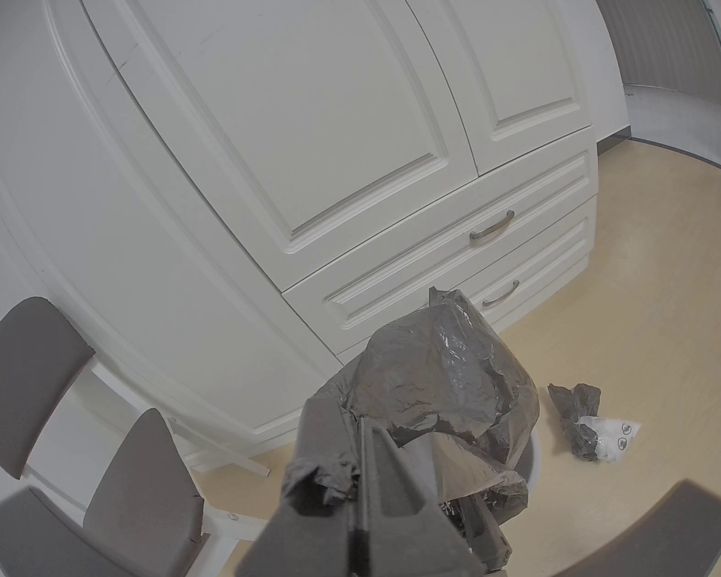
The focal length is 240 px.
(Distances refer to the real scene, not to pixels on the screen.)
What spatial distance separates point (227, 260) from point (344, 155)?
0.234 meters

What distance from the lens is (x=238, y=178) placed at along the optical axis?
0.288 meters

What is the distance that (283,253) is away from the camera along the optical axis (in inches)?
14.03

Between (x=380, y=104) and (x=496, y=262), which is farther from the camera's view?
(x=496, y=262)

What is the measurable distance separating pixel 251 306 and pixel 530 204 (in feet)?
1.896

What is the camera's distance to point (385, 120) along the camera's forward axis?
0.300 m

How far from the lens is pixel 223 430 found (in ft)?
1.747

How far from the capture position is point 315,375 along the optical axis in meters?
0.503

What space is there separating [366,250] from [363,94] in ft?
0.765

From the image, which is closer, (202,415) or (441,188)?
(441,188)

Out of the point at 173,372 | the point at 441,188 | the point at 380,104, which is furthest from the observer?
the point at 173,372

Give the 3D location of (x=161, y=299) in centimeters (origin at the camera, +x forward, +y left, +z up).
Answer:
(33.1, 34.1, -1.4)

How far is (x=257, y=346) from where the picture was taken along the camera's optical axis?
42.7cm

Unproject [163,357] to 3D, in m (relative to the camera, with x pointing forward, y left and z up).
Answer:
(0.383, 0.402, -0.138)

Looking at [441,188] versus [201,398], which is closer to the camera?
[441,188]

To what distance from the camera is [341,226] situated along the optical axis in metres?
0.361

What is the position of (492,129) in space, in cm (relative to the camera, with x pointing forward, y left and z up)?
(33.6, -22.7, 27.3)

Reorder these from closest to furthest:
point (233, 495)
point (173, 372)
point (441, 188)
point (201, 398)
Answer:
point (441, 188) → point (173, 372) → point (201, 398) → point (233, 495)

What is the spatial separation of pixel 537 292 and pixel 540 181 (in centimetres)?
30.7

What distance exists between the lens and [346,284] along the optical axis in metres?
0.411

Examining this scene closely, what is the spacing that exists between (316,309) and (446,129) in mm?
370

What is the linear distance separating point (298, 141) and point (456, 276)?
37.0 cm

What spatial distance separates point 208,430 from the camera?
522mm
